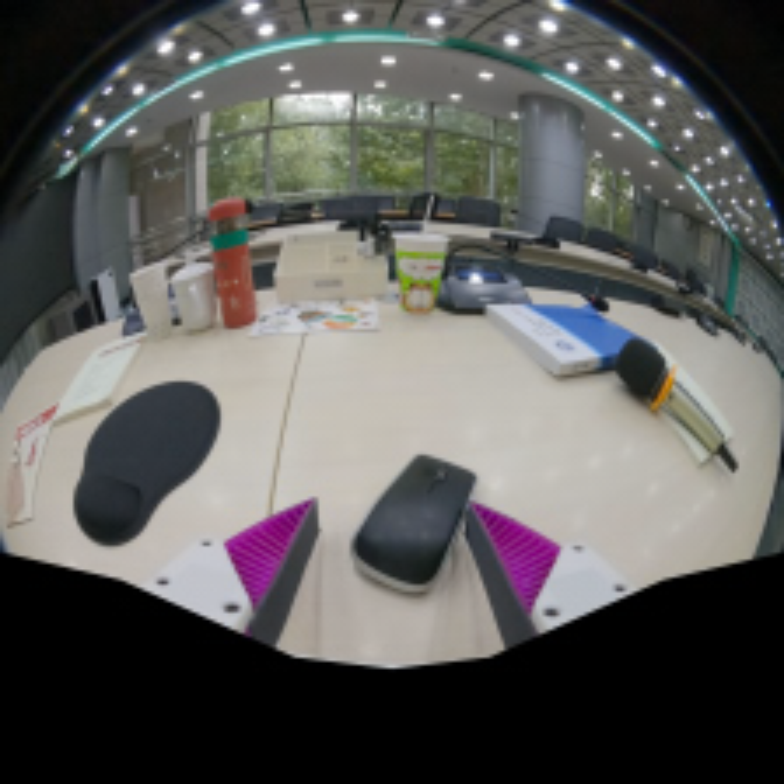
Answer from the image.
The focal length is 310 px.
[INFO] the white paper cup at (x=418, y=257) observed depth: 43.0 centimetres
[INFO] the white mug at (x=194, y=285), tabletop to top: 11.3 centimetres
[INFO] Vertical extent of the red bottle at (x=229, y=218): 20.8 centimetres
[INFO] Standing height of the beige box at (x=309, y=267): 10.3 centimetres
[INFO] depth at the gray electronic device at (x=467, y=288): 53.4 centimetres
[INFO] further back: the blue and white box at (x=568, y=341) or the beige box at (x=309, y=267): the beige box
